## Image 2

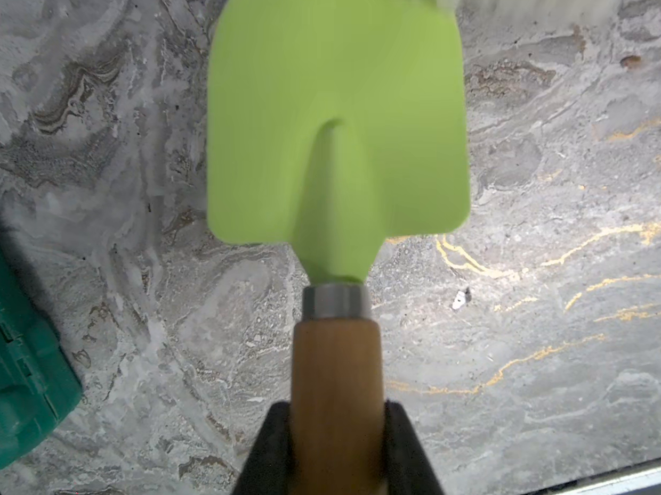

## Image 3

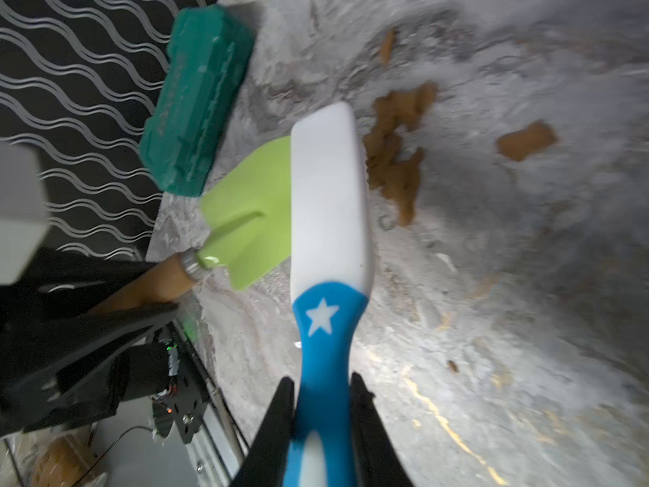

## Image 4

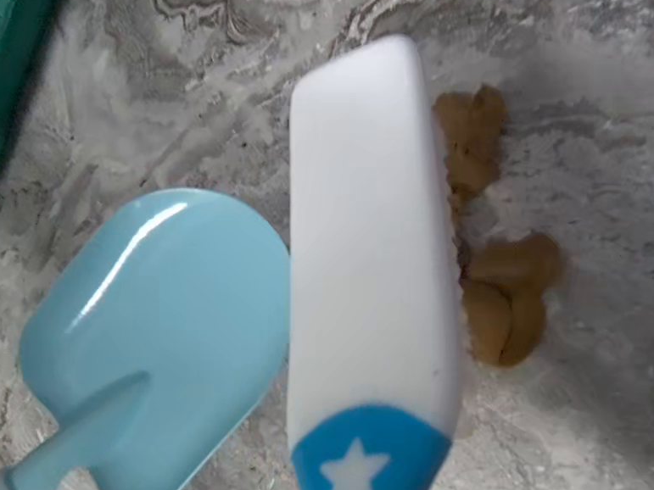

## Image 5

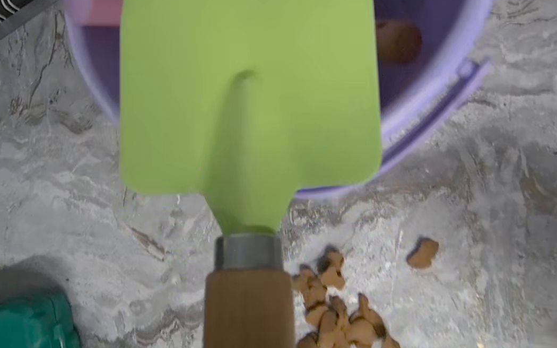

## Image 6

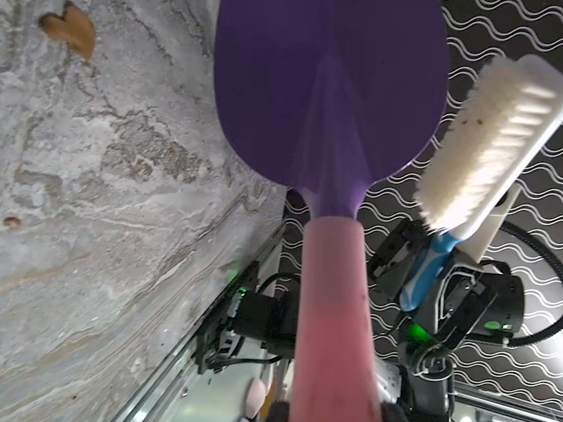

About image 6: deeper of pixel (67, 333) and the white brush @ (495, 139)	pixel (67, 333)
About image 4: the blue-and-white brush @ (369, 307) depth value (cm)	10.6
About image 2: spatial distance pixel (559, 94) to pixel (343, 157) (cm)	13.0
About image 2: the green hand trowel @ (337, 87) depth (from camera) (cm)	9.9
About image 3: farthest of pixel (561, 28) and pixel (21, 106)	pixel (21, 106)
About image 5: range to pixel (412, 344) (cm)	30.1
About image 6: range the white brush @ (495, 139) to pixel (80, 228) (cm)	23.0
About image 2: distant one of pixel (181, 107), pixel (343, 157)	pixel (181, 107)
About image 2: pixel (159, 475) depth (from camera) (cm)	29.0
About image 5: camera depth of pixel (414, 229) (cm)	30.7
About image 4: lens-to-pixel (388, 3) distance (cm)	21.5
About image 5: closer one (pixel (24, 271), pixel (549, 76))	pixel (549, 76)
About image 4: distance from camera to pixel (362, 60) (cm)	13.7
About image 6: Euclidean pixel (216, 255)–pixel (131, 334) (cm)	15.2
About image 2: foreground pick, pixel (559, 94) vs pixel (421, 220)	pixel (421, 220)
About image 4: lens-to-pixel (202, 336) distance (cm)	16.5
